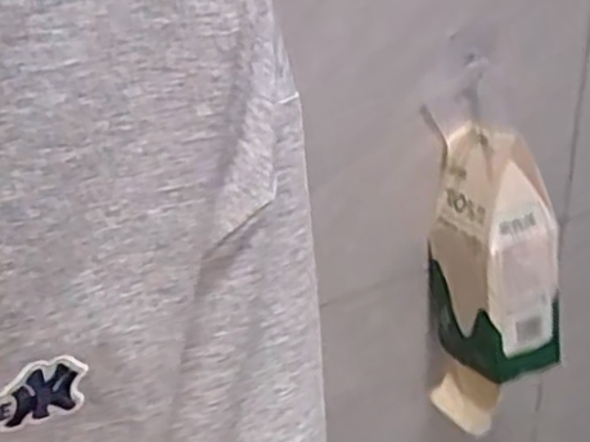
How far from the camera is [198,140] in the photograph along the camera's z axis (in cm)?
24.9

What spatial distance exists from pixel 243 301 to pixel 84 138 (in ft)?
0.295

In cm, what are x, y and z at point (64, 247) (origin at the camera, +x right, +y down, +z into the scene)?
(-6.3, 0.7, 23.7)

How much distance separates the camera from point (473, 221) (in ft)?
2.992

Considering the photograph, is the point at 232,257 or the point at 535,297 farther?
the point at 535,297

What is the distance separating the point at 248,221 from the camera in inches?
11.22

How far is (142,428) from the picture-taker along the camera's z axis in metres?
0.277

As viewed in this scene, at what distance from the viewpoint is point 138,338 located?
262mm

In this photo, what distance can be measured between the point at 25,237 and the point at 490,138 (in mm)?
722

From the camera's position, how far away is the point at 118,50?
0.231 metres

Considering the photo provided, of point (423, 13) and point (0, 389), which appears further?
point (423, 13)

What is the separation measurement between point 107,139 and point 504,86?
0.725 metres

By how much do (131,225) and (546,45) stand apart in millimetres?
813

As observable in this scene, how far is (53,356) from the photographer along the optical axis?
244mm

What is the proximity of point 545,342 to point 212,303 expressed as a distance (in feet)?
2.385

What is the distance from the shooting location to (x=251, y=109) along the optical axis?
27.7cm

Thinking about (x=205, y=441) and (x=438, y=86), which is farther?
(x=438, y=86)

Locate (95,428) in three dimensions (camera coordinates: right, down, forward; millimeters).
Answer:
(-63, 65, 270)

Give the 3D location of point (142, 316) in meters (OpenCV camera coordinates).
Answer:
(-0.046, 0.029, 0.261)

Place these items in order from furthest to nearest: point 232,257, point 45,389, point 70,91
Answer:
point 232,257 > point 45,389 > point 70,91

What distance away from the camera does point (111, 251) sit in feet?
0.812

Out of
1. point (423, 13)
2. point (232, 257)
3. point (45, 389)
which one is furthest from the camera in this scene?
point (423, 13)

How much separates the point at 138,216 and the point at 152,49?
0.048 meters
